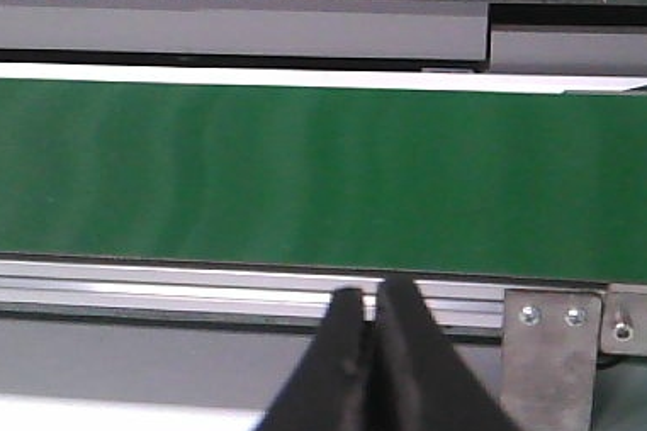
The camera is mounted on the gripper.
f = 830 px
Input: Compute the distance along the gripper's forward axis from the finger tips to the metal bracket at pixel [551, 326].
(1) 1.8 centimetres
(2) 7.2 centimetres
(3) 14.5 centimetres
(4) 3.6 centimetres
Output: (3) 14.5 centimetres
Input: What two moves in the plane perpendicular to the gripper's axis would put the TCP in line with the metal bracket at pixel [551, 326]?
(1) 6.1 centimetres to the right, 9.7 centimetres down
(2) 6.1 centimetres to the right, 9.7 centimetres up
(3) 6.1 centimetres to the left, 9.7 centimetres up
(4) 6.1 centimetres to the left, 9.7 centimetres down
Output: (1) 6.1 centimetres to the right, 9.7 centimetres down
